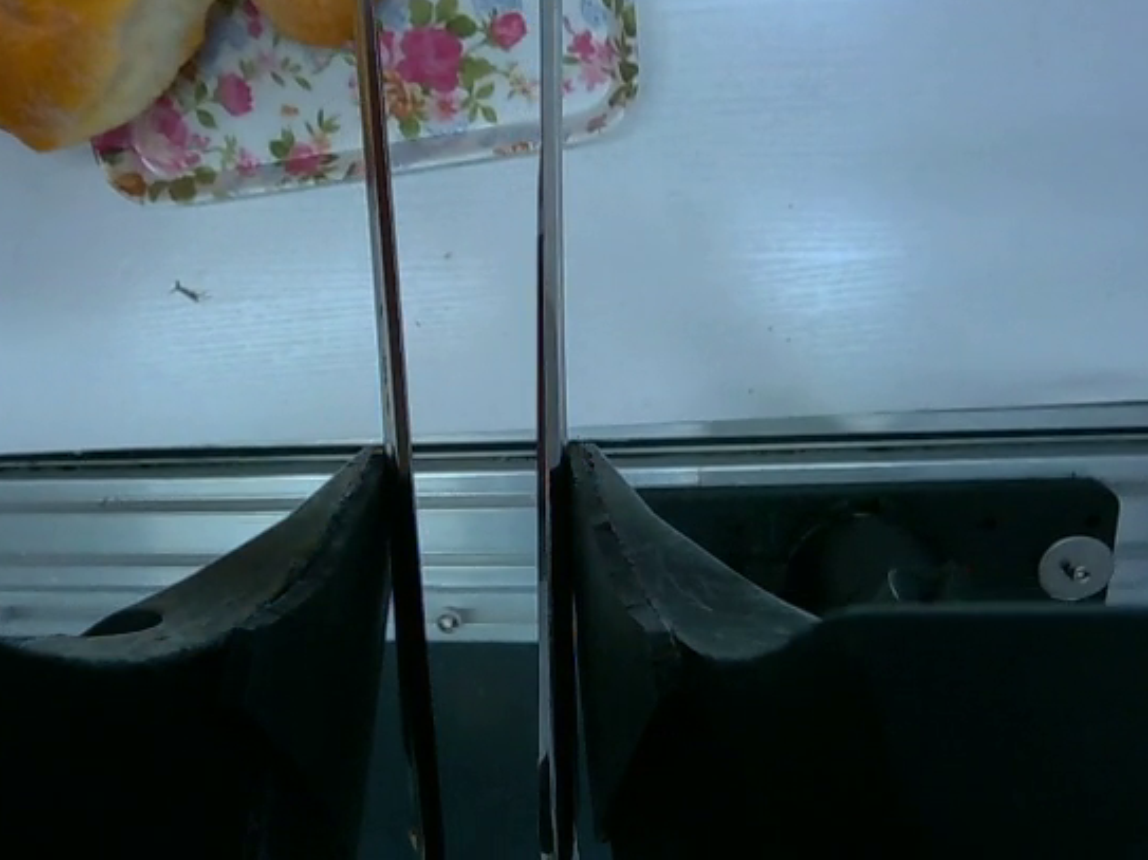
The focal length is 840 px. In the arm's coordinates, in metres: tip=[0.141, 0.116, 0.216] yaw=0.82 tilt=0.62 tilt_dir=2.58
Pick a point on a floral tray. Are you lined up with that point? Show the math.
Floral tray: pixel (468, 79)
Spot straight below the gripper: (567, 281)
Offset right in the image ≈ -0.037 m
Offset up in the image ≈ 0.078 m
Image right, in the arm's axes = (cos(yaw), sin(yaw)) = (cos(0.82), sin(0.82)) = (0.682, 0.731)
Image up, in the arm's axes = (-sin(yaw), cos(yaw)) = (-0.731, 0.682)
Move = offset right × image right + offset up × image up = -0.037 × (0.682, 0.731) + 0.078 × (-0.731, 0.682) = (-0.082, 0.026) m
Goal = tip + move = (0.141, 0.116) + (-0.082, 0.026) = (0.059, 0.142) m
Distance to move = √((-0.082)² + 0.026²) = 0.086 m
Lined up (within 0.02 m)? 0.086 ≥ 0.02, so no
